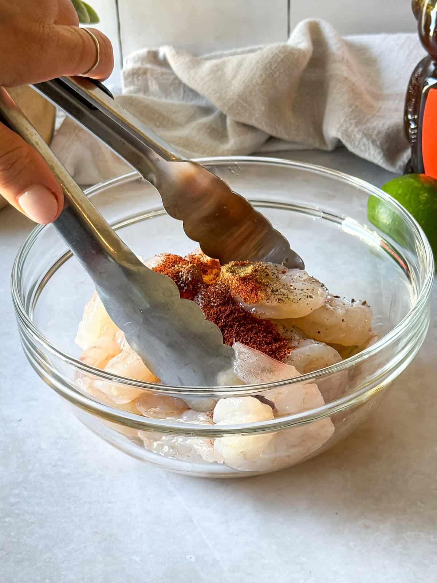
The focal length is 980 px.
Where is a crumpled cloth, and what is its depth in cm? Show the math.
Position in the image: (264, 101)
Opposite edges: (60, 128), (407, 81)
Span in pixels = √((407 - 60)² + (128 - 81)²) = 350 px
True span ≈ 24.0 cm
Distance from the camera = focal length · true span / span in pixels = 980 · 24.0 / 350 = 67.2 cm
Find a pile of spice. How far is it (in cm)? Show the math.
Position in the image: (223, 303)
Opposite edges: (165, 253), (288, 353)
Span in pixels = √((288 - 165)² + (353 - 253)²) = 159 px
True span ≈ 7.1 cm
Distance from the camera = focal length · true span / span in pixels = 980 · 7.1 / 159 = 43.8 cm
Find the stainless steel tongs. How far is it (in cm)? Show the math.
Position in the image: (173, 177)
Opposite edges: (55, 79), (302, 268)
Span in pixels = √((302 - 55)² + (268 - 79)²) = 311 px
True span ≈ 14.4 cm
Distance from the camera = focal length · true span / span in pixels = 980 · 14.4 / 311 = 45.4 cm
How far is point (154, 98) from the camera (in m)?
0.704
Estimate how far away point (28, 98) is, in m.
0.610
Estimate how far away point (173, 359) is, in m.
0.408
